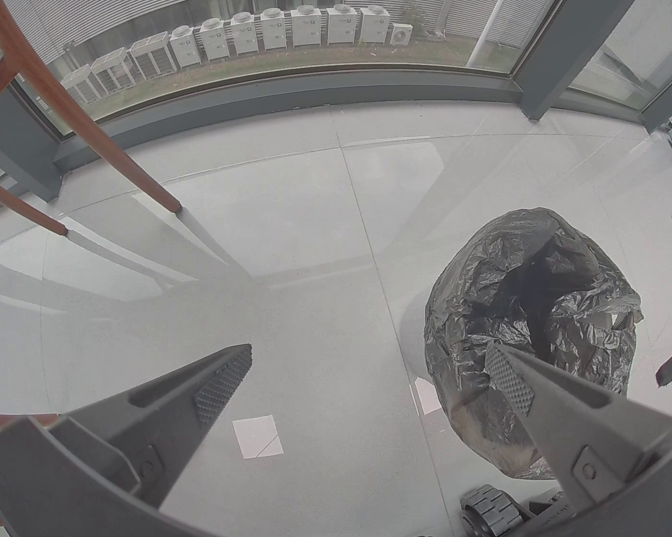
range delta point 242,414 minus point 558,295 (inches): 5.9
point 427,193 depth (inches): 18.5
point 560,292 z distance from camera (inches): 8.5
point 463,162 z distance from camera (inches): 19.4
point 412,346 camera range (inches): 15.9
depth of point 291,435 (inches): 14.4
estimated 3D distance, point 291,435 to point 427,193 (inches): 19.9
